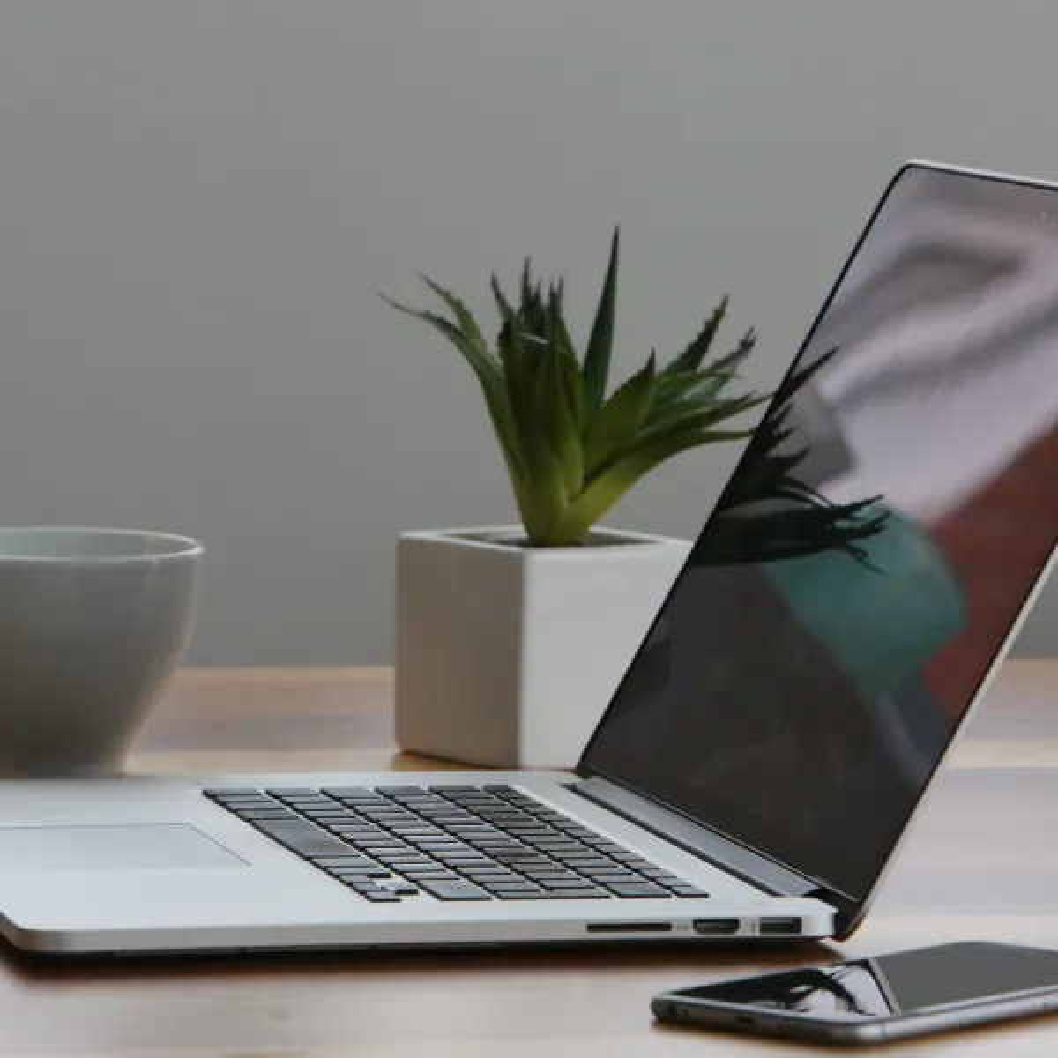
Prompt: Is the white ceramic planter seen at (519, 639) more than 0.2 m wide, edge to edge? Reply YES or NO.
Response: NO

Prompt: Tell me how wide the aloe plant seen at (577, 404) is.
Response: 0.14 m

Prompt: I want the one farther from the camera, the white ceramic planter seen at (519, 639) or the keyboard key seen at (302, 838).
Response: the white ceramic planter

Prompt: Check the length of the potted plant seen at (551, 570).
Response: 0.19 m

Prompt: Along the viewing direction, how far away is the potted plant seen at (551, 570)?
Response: 1.23 m

